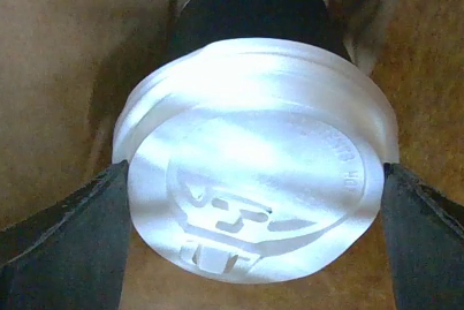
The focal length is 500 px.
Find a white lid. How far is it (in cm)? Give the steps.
Pixel: (257, 133)
Endpoints: (114, 160), (396, 160)
Span in the image = 396 − 114 = 282 px
Physical span ≈ 8.0 cm
Depth = focal length × physical span / span in the image = 500 × 8.0 / 282 = 14.2 cm
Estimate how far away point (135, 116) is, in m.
0.136
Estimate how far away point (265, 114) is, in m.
0.130
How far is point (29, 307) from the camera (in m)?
0.079
